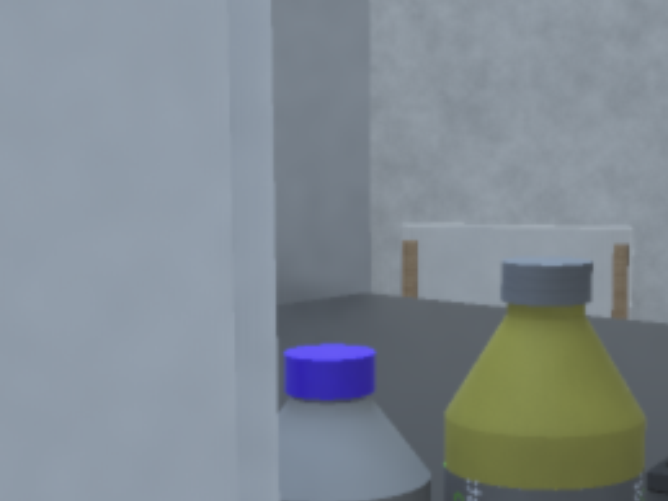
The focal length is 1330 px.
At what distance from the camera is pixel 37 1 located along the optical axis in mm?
245

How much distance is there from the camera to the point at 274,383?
0.864 feet

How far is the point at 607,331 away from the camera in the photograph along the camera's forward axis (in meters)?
1.394

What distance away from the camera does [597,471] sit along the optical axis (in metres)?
0.409

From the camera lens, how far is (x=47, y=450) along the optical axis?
0.252 m

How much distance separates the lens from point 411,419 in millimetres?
977

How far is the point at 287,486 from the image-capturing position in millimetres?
420
